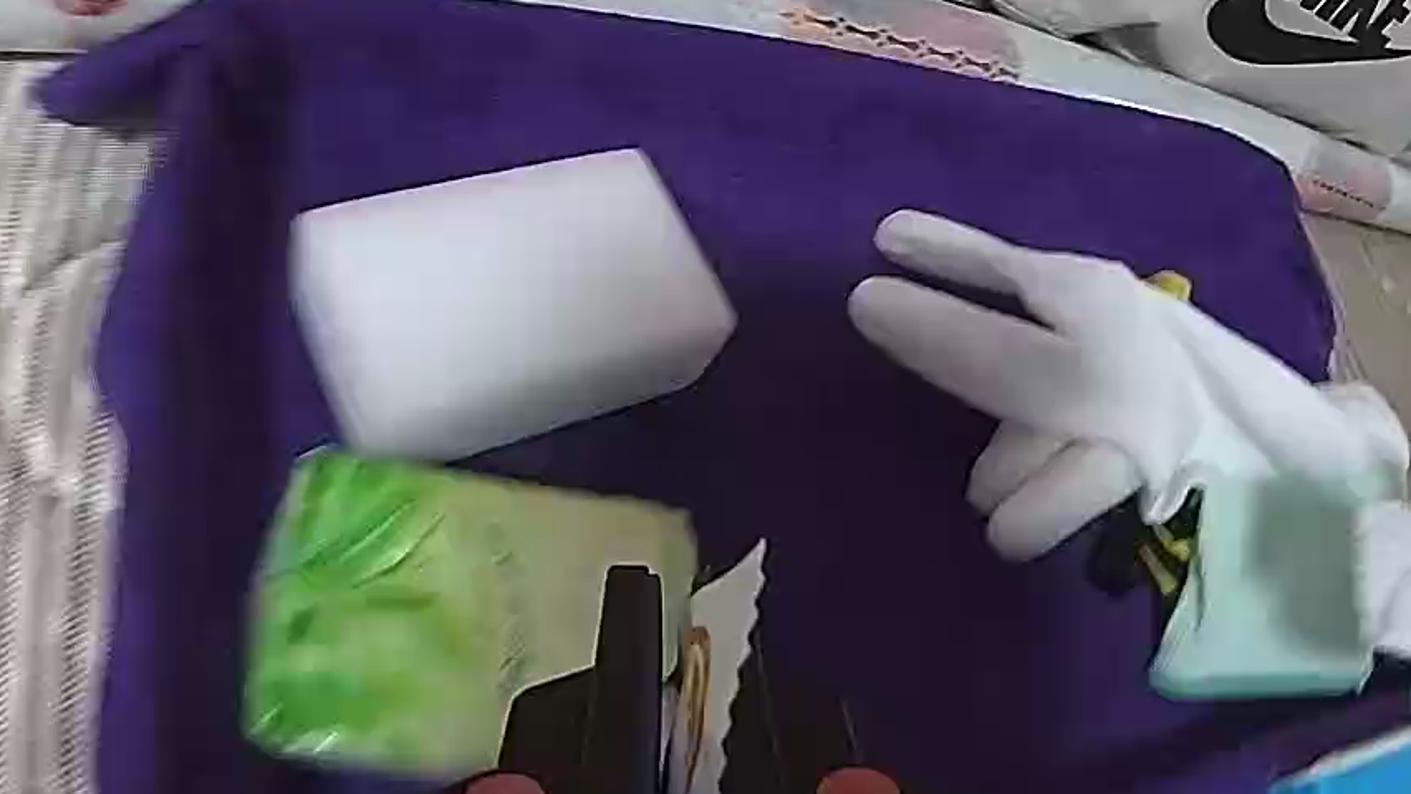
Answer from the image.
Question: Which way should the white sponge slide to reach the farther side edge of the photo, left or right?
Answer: right

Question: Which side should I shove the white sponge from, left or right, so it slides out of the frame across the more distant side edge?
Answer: left

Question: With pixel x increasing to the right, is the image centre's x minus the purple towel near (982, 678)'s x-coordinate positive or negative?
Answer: negative

